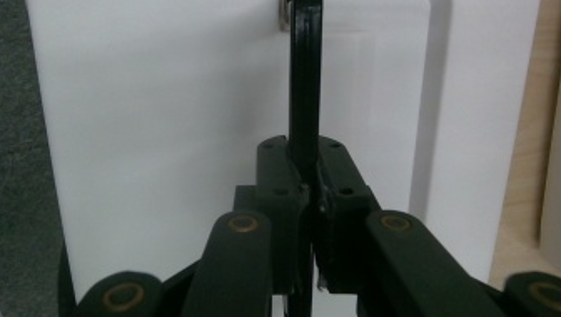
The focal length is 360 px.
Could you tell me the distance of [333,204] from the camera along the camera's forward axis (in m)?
0.08

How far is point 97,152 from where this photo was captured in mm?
159

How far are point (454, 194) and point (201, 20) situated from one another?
148 mm

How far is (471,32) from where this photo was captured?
0.532 feet

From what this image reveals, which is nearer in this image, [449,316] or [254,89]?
[449,316]

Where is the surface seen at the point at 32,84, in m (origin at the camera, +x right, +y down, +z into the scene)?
(-0.542, -0.162, 0.757)

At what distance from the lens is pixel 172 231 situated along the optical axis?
0.570ft

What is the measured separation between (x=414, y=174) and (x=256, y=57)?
9.6 centimetres

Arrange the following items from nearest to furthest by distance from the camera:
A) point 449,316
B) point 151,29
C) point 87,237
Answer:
point 449,316, point 151,29, point 87,237

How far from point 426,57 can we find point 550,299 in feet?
0.41

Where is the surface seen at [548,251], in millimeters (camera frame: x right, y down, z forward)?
(136, 47, 192)

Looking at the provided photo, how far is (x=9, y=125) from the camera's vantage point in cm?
78.0

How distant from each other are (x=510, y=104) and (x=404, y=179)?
0.06m

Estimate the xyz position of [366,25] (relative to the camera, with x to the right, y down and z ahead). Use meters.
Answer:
(0.037, -0.057, 0.156)

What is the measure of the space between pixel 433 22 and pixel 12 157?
37.21 inches

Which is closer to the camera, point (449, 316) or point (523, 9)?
point (449, 316)

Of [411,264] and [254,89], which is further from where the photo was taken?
[254,89]

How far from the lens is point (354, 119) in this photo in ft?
0.55

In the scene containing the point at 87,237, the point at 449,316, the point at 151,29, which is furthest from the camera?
the point at 87,237

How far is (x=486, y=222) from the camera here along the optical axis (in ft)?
0.64

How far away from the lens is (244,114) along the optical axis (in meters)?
0.16

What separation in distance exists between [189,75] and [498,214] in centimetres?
17.2

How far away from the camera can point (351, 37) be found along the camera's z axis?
0.513ft
